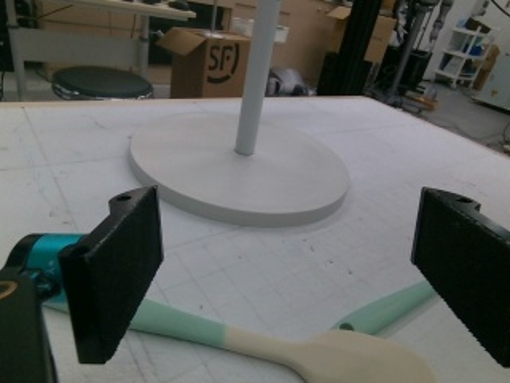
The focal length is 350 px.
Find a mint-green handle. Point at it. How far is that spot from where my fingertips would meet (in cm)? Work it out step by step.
Where the fingertips would meet: at (284, 213), depth ≈ 11.4 cm
Mint-green handle: at (375, 316), depth ≈ 19.4 cm
Forward = object depth − fingertip depth = 19.4 − 11.4 = 8.0 cm
Right of the fingertips ≈ 5.8 cm
Down from the fingertips ≈ 6.3 cm
Distance = √(forward² + right² + down²) = √(8.0² + 5.8² + 6.3²) = 11.7 cm
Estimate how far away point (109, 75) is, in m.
1.21
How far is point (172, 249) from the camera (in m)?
0.22
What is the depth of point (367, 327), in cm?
18.6
